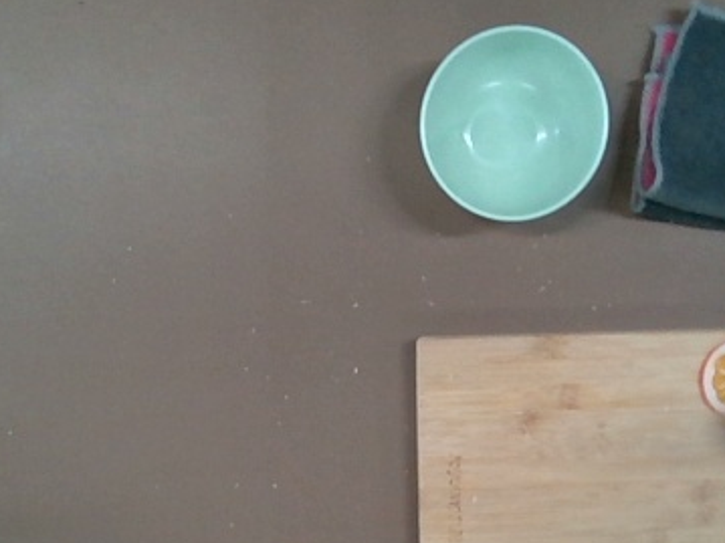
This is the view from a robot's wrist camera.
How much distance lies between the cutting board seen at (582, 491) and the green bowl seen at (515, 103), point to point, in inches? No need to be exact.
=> Somewhere around 11 in.
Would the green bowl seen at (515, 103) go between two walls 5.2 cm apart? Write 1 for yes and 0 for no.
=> 0
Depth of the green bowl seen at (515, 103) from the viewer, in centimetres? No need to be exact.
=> 53 cm.
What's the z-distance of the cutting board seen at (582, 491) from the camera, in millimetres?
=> I'd say 583 mm.
